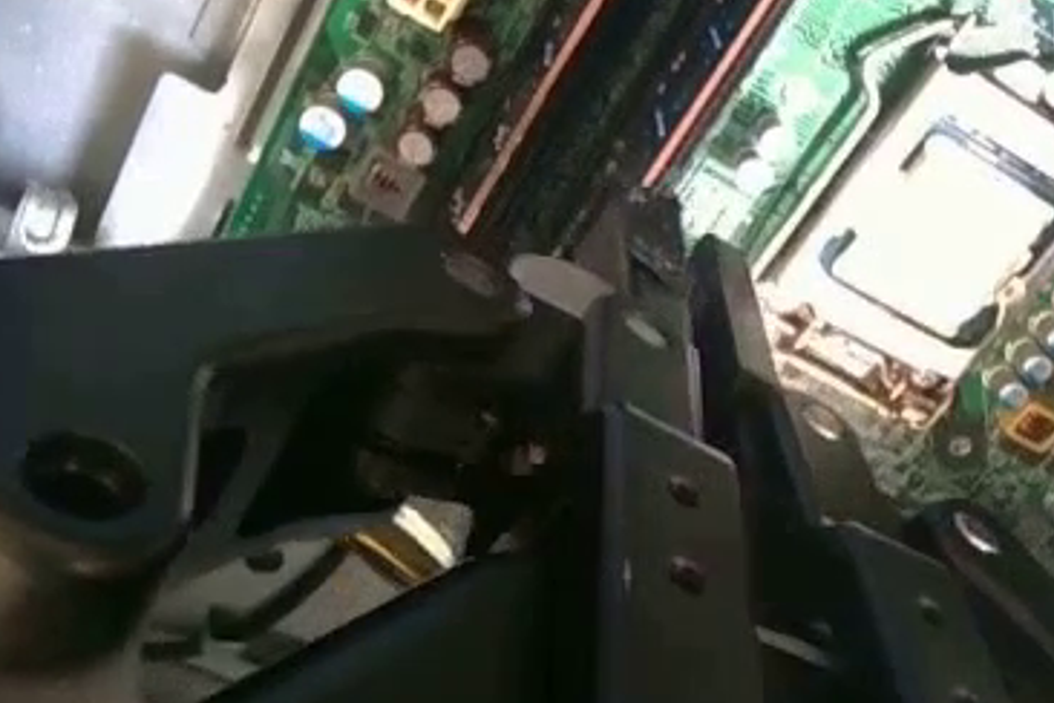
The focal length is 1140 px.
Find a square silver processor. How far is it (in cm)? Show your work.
Location: (974, 194)
Endpoints: (847, 332), (1044, 114)
Size in pixels = sqrt((1044 - 847)^2 + (332 - 114)^2) = 294 px
Real size: about 5.5 cm
Depth = focal length * real size / size in pixels = 1140 * 5.5 / 294 = 21.3 cm
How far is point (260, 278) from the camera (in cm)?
9.4
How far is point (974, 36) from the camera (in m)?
0.20
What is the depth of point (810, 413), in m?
0.13
